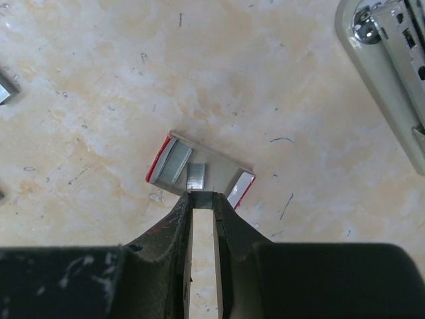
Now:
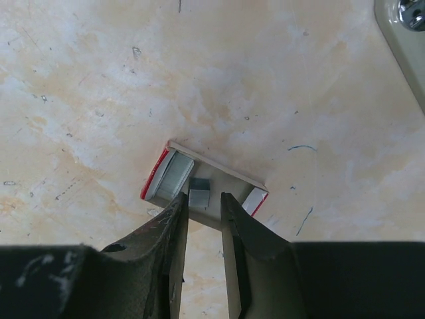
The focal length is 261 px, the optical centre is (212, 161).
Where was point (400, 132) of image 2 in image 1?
[363, 127]
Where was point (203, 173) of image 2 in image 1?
[200, 159]
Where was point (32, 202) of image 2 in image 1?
[47, 186]
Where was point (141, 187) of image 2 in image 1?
[146, 173]
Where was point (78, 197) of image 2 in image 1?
[88, 182]
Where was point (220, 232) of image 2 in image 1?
[212, 214]
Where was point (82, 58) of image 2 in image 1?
[99, 62]
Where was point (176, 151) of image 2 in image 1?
[176, 140]
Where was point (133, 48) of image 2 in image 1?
[142, 54]
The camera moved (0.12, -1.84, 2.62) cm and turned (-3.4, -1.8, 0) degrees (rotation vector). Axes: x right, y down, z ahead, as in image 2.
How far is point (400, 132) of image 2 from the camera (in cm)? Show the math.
Match in image 1: (363, 127)
Lens distortion: small
Corrected for the turn = (363, 127) rotated by (3.4, 1.8, 0) degrees = (376, 110)
Parallax in x = 376 − 400 = -24 px
Pixels from centre = 376 − 212 = 164 px
Depth = (focal length × move right − pixels from centre × move ahead) ÷ parallax = (261 × 0.12 − 164 × 2.62) ÷ (-24) = (31.32 − 429.68) ÷ (-24) = -398.36 ÷ (-24) = 16.6 cm
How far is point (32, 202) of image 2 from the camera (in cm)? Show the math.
Match in image 1: (47, 186)
Lens distortion: small
Corrected for the turn = (47, 186) rotated by (3.4, 1.8, 0) degrees = (59, 170)
Parallax in y = 170 − 202 = -32 px
Pixels from centre = 170 − 161 = 9 px
Depth = (focal length × move down − pixels from centre × move ahead) ÷ parallax = (261 × (-1.84) − 9 × 2.62) ÷ (-32) = (-480.24 − 23.58) ÷ (-32) = -503.82 ÷ (-32) = 15.7 cm
